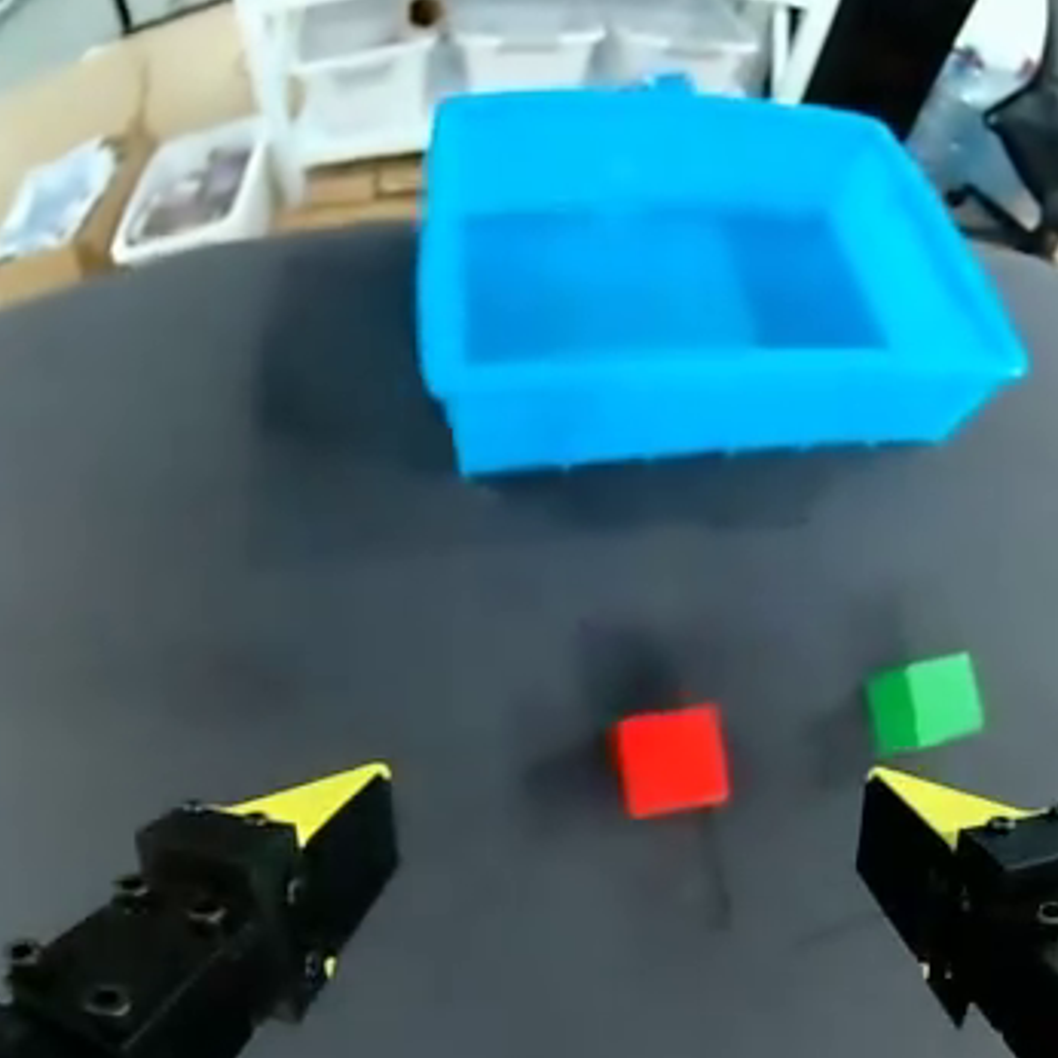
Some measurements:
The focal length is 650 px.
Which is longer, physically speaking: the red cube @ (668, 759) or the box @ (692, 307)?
box

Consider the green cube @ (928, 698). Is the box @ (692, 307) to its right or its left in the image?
left

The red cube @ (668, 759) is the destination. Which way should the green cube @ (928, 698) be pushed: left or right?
left

